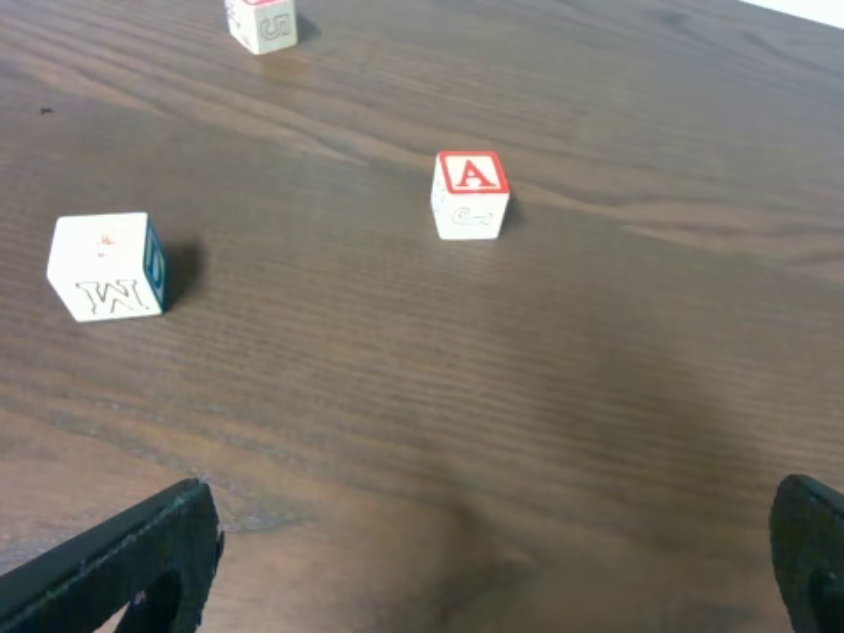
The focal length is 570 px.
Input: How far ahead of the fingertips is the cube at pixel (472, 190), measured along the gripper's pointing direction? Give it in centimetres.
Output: 18.4 centimetres
